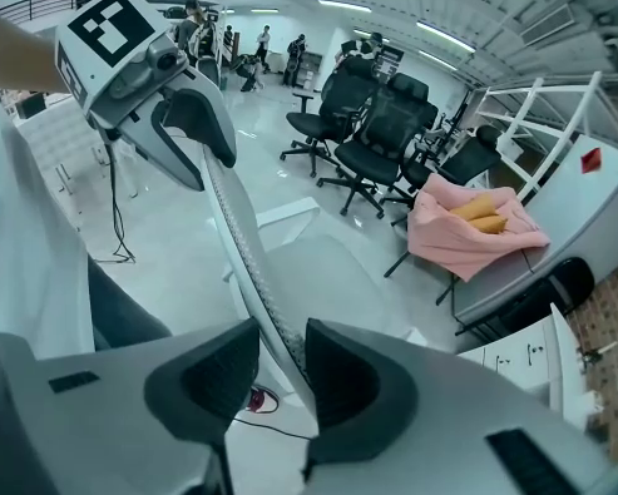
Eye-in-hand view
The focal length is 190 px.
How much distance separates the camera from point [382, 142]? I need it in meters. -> Approximately 1.492 m.
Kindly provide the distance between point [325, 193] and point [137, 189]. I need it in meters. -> Approximately 1.586 m.
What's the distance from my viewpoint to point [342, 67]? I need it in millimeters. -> Looks like 1373 mm.
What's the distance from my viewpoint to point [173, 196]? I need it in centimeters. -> About 116.2 cm from the camera.
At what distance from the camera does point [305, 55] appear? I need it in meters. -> Roughly 3.557 m.
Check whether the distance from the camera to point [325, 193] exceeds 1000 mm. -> yes
